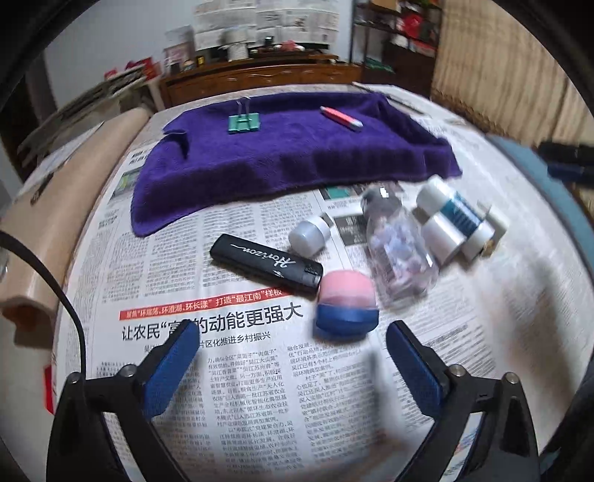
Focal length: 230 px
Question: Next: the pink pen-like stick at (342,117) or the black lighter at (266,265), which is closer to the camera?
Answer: black lighter

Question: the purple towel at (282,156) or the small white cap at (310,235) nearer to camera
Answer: small white cap

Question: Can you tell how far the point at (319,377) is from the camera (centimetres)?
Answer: 11.5

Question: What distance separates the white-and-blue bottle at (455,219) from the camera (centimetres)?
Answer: 14.9

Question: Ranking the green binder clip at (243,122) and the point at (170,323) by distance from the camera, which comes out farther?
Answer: green binder clip at (243,122)

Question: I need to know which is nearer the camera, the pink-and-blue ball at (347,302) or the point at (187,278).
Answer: pink-and-blue ball at (347,302)

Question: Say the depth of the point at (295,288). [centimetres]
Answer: 14.7

